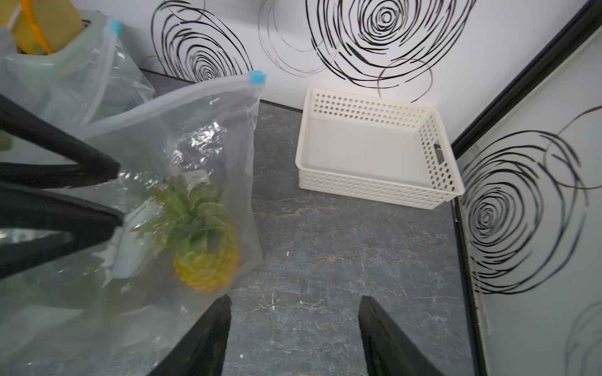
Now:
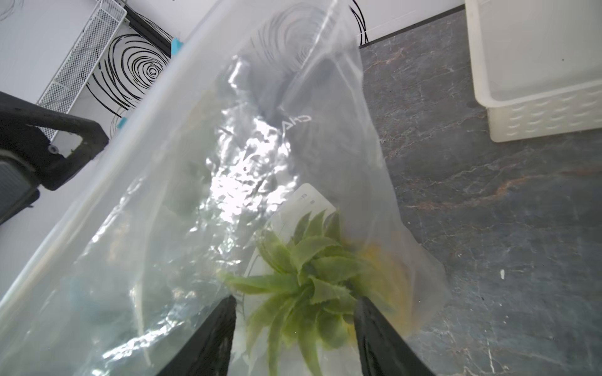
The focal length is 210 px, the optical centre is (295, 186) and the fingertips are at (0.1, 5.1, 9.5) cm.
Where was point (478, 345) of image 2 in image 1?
[269, 291]
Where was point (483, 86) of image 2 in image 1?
[299, 157]
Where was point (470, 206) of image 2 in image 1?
[283, 217]
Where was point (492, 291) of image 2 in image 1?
[281, 262]
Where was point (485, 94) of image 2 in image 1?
[299, 161]
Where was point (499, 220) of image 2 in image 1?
[292, 227]
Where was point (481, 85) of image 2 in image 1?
[299, 156]
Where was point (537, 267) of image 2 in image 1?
[301, 250]
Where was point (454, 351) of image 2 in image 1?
[256, 296]
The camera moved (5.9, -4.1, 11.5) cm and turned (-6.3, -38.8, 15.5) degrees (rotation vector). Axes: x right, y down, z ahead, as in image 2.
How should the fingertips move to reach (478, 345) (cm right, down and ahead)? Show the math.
Match in image 1: (269, 291)
Lens distortion: small
Corrected for the turn = (269, 291) rotated by (6.3, 38.8, -15.5) degrees = (454, 264)
Parallax in y = 264 - 345 = -81 px
Pixels from centre = 264 - 186 = 78 px
Depth = (focal length * move down - pixels from centre * move ahead) / parallax = (210 * (-4.1) - 78 * 11.5) / (-81) = (-861 - 897) / (-81) = -1758 / (-81) = 21.7 cm
Right of the camera ~ 19.0 cm
Down from the camera ~ 15.3 cm
Offset = (right, down, depth) - fingertips = (19.0, 15.3, 21.7) - (0.1, 5.1, 9.5) = (18.9, 10.2, 12.2) cm
Between the fingers? no
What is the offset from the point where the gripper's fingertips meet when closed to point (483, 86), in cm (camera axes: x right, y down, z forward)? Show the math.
Match in image 1: (299, 157)
Lens distortion: small
Corrected for the turn = (299, 157) rotated by (6.3, 38.8, -15.5) degrees = (455, 97)
Parallax in x = 455 - 483 = -28 px
Pixels from centre = 455 - 295 = 160 px
Depth = (focal length * move right - pixels from centre * move ahead) / parallax = (210 * 5.9 - 160 * 11.5) / (-28) = (1239 - 1840) / (-28) = -601 / (-28) = 21.5 cm
Right of the camera ~ 19.4 cm
Down from the camera ~ -9.6 cm
Offset = (right, down, depth) - fingertips = (19.4, -9.6, 21.5) - (0.1, 5.1, 9.5) = (19.3, -14.7, 12.0) cm
Between the fingers? no
